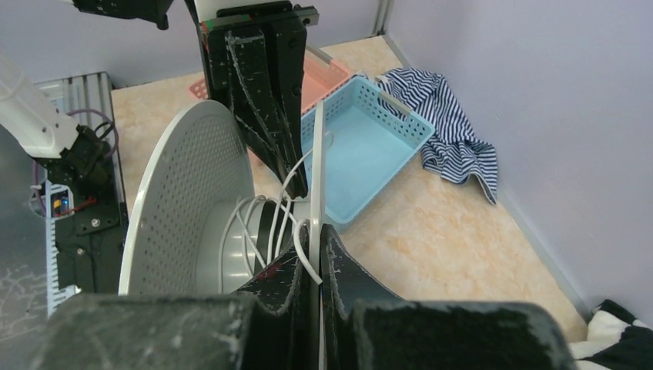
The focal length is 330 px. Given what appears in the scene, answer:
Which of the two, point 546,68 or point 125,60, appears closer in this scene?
point 546,68

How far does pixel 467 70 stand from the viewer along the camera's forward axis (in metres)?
0.73

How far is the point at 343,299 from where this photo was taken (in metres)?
0.07

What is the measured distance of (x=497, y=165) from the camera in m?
0.72

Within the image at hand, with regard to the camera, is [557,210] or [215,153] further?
[557,210]

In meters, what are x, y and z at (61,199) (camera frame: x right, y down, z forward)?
(-0.488, 0.022, 0.607)

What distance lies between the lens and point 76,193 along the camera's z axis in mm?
583

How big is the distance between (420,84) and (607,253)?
0.49 meters

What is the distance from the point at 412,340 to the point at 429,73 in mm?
858

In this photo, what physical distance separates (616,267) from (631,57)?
336 millimetres

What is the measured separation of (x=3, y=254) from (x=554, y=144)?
0.97 metres

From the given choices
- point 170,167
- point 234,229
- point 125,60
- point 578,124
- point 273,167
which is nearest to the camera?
point 170,167

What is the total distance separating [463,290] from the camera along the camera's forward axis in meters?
0.60

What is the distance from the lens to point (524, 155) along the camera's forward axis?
0.66 metres

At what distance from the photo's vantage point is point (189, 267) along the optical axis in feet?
0.51

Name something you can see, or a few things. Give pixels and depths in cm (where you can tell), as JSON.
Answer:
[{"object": "striped cloth", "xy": [450, 123], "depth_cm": 76.0}, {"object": "white cable", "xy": [280, 204]}]

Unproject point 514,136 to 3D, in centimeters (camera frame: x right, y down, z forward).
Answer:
(37.9, -10.4, 66.9)

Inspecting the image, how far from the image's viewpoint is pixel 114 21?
691 mm
